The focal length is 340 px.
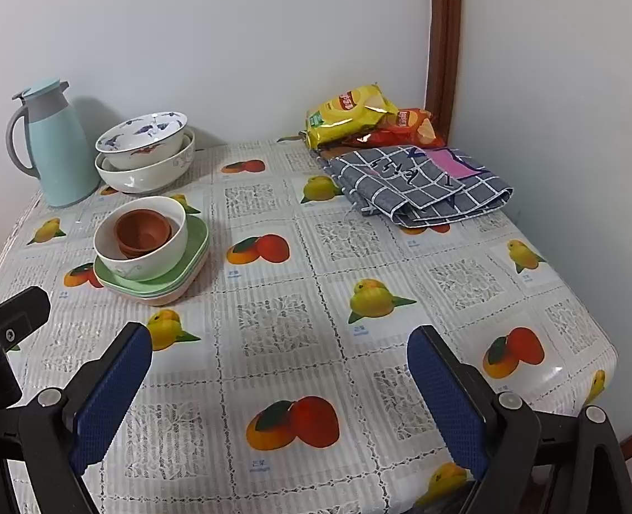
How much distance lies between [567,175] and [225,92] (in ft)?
2.238

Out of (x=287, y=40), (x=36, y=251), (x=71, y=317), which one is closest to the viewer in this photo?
(x=71, y=317)

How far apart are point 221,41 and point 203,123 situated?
0.598 ft

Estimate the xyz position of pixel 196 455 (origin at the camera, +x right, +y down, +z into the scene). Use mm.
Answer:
(-99, 178, 253)

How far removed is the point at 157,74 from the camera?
56.0 centimetres

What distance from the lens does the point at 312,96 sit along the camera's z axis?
27.42 inches

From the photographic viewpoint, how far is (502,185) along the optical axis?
495mm

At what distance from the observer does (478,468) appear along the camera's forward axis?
67mm

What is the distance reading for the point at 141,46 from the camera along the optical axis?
512 mm

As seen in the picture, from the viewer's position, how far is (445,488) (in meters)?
0.235

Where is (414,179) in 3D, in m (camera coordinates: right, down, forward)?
(0.163, -0.124, 0.536)

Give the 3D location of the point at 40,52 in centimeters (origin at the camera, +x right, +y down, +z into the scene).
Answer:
(-54.4, -40.8, 42.7)

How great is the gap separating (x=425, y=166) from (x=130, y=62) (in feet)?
1.956

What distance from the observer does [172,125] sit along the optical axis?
59.2cm

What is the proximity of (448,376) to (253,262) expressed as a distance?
1.188 ft

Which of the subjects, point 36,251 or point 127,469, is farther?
point 36,251

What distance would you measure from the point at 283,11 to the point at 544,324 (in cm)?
69.8

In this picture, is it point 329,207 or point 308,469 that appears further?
point 329,207

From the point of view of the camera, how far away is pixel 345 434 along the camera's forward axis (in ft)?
0.907

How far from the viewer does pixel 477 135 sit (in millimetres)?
693

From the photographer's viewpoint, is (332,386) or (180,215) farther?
(180,215)

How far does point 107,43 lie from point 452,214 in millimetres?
702

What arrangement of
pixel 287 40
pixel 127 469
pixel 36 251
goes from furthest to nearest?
1. pixel 287 40
2. pixel 36 251
3. pixel 127 469
